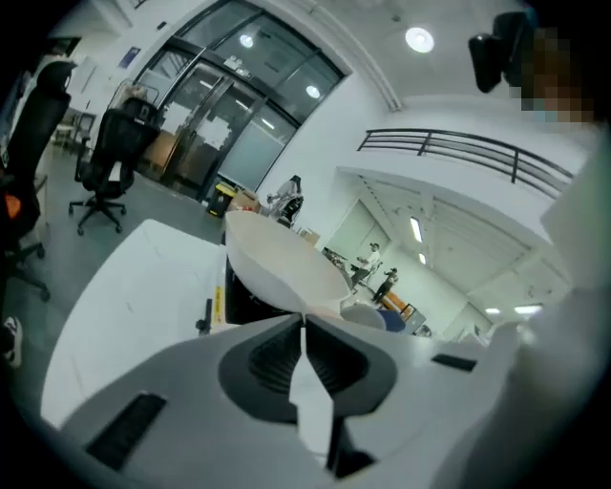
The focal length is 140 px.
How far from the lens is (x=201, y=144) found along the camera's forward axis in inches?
78.29

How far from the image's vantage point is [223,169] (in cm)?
241.2

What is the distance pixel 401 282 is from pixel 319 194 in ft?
15.657

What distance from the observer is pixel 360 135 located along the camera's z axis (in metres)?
2.860

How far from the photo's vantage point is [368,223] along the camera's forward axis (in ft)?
15.054

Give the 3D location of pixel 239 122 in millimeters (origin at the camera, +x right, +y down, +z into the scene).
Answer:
(-1196, -2254, 2072)

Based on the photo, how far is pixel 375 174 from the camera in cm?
238.0

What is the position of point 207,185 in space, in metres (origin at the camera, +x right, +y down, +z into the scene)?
(-1.863, -1.132, 2.386)

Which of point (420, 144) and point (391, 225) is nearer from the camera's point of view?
point (420, 144)

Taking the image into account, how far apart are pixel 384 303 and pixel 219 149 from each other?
19.378 feet

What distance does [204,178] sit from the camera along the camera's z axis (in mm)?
2299

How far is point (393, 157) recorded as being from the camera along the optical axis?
2080 mm

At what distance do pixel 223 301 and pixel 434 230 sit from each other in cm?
403.6

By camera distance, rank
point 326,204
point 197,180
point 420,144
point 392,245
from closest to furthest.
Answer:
1. point 420,144
2. point 197,180
3. point 326,204
4. point 392,245

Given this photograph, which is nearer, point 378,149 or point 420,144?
point 420,144

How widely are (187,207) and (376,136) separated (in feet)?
13.674

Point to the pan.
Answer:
(277,268)

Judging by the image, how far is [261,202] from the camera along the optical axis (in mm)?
2850
